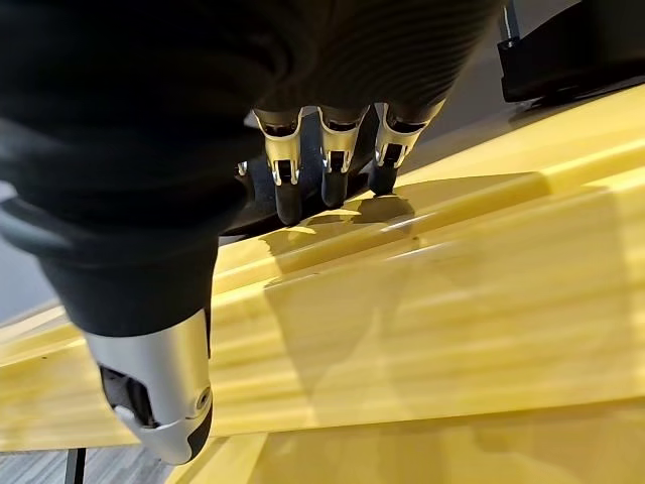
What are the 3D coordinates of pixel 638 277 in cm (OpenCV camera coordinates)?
(7.4, 0.5, 7.0)

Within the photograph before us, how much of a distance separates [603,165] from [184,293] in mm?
106

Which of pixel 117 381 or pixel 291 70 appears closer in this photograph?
pixel 291 70

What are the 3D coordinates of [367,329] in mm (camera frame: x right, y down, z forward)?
(18, 22, 95)

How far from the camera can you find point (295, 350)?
0.11 metres

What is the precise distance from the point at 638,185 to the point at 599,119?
3.45 inches

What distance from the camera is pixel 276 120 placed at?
0.426 feet

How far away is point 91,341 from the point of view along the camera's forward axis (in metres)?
0.07

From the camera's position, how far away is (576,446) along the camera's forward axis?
8.6cm

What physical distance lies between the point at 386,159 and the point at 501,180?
7.5 centimetres

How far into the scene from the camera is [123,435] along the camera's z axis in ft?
0.51

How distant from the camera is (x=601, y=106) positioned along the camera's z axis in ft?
0.53

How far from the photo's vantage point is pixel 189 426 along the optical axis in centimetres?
8.8

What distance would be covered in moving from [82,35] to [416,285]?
82mm

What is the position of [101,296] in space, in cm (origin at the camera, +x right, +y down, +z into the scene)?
(-4.0, 0.8, 6.1)

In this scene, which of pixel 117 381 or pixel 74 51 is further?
pixel 117 381

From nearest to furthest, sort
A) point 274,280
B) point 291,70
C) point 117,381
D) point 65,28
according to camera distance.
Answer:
point 65,28
point 291,70
point 117,381
point 274,280

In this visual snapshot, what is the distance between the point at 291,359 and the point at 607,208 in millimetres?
92

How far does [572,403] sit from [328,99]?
101 millimetres

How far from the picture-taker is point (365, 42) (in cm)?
6.0

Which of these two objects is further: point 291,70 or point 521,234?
point 521,234

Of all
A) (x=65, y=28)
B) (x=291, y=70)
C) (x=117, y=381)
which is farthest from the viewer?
(x=117, y=381)

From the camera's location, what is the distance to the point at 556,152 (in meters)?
0.10
